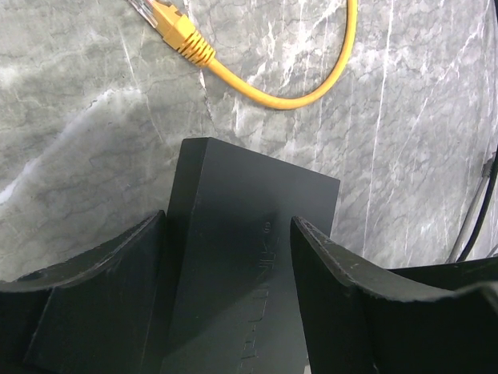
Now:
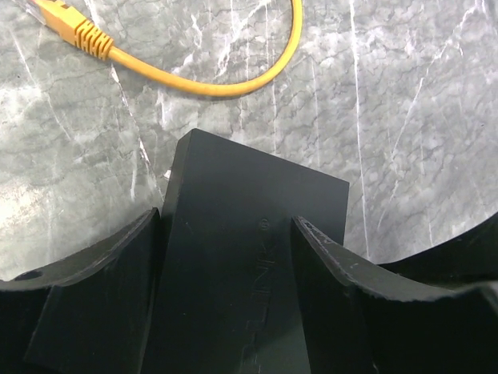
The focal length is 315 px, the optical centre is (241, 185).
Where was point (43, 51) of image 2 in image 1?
[145, 51]
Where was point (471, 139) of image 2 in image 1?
[448, 155]
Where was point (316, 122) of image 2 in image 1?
[347, 134]
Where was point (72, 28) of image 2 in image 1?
[184, 37]
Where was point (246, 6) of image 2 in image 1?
[312, 16]
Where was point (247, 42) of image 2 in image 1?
[308, 54]
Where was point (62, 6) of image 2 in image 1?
[176, 12]
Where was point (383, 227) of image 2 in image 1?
[377, 227]
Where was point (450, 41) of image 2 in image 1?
[453, 64]
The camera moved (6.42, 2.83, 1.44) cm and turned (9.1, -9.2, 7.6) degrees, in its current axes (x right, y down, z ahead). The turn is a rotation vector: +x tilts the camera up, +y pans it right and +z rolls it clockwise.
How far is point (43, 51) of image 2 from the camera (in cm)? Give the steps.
Same point in image 1: (145, 51)
Lens distortion: small
Corrected for the turn = (145, 51) rotated by (-9.1, 9.2, -7.6) degrees = (189, 120)
Parallax in x = 189 - 43 = 146 px
Pixels from centre = 189 - 241 = -52 px
Depth = (focal length * move right - pixels from centre * move ahead) / parallax = (315 * 6.42 - (-52) * 1.44) / 146 = (2022.3 - (-74.88)) / 146 = 2097.18 / 146 = 14.4 cm
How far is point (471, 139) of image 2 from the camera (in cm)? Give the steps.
Same point in image 1: (448, 155)
Lens distortion: small
Corrected for the turn = (448, 155) rotated by (-9.1, 9.2, -7.6) degrees = (523, 170)
Parallax in x = 523 - 471 = 52 px
Pixels from centre = 523 - 241 = 282 px
Depth = (focal length * move right - pixels from centre * move ahead) / parallax = (315 * 6.42 - 282 * 1.44) / 52 = (2022.3 - 406.08) / 52 = 1616.22 / 52 = 31.1 cm
